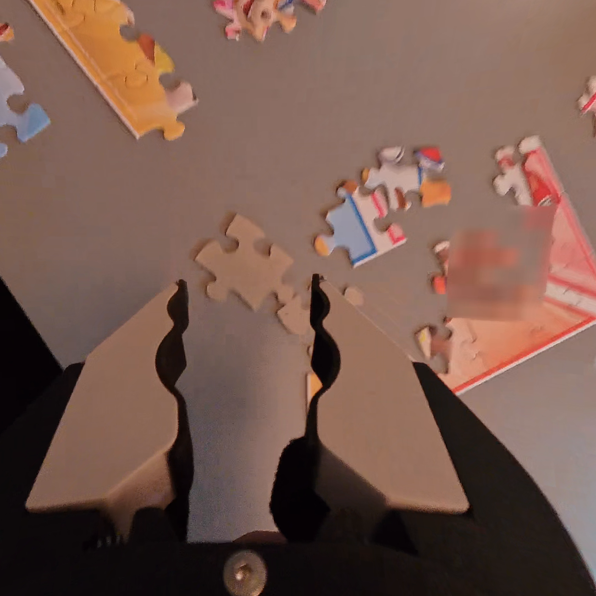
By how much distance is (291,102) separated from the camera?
210 mm

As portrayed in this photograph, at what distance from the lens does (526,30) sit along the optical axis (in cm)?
27.2

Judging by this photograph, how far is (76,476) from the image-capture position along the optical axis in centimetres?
5.9

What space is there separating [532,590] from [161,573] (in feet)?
0.169

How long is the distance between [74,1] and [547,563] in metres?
0.271

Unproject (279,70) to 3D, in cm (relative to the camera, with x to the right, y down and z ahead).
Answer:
(-1.3, -12.4, 21.1)

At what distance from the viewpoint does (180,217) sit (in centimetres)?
17.9

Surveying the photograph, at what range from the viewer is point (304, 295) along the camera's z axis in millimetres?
192

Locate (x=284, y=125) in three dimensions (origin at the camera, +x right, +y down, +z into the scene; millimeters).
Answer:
(-10, -93, 206)

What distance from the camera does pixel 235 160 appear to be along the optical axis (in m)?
0.193

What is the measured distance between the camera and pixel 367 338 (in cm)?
10.4

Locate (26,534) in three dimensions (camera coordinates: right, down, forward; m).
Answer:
(-0.042, 0.037, 0.050)

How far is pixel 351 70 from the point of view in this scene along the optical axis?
8.86 inches

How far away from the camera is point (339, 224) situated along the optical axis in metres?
0.205

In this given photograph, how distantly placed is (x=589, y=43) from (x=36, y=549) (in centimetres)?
38.9

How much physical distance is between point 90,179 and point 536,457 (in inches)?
10.73

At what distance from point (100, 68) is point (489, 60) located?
0.759 ft
